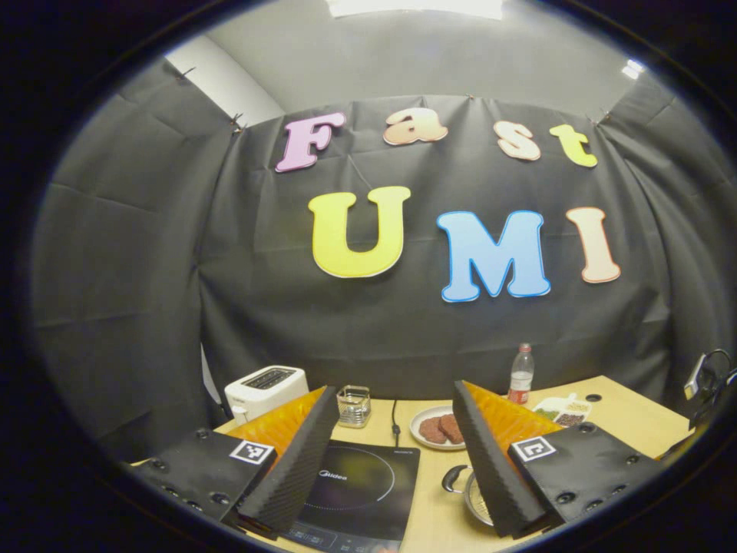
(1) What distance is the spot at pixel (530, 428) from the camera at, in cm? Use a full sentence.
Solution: From where the picture was taken, the spot at pixel (530, 428) is about 7.0 centimeters away.
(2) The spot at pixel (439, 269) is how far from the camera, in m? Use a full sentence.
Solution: Relative to the camera, the spot at pixel (439, 269) sits at a depth of 0.739 meters.
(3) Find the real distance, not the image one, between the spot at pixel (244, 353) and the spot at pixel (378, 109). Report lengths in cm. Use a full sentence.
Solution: The spot at pixel (244, 353) and the spot at pixel (378, 109) are 131.7 centimeters apart.
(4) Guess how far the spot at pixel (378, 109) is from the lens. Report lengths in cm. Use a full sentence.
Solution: The spot at pixel (378, 109) lies at roughly 88.1 centimeters from the camera.
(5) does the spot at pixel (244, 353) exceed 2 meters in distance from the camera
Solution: No.
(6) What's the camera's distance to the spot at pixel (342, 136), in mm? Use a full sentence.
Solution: From where the picture was taken, the spot at pixel (342, 136) is about 885 millimeters away.
